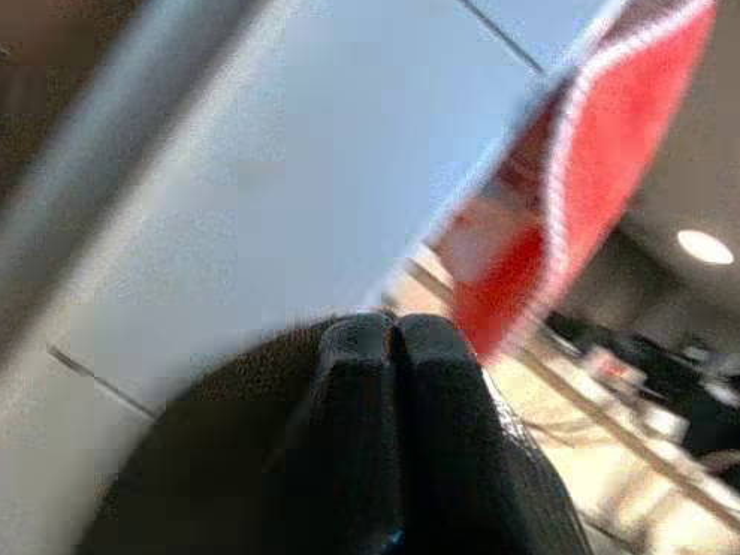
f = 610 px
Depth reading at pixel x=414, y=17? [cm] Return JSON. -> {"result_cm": 33.4}
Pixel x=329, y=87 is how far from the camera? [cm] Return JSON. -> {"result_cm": 33.0}
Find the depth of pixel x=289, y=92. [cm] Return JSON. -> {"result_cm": 32.4}
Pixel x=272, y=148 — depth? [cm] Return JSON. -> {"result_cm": 33.0}
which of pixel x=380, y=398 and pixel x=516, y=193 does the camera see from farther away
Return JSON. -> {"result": "pixel x=516, y=193"}
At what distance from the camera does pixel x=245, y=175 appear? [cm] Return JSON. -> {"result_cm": 32.9}
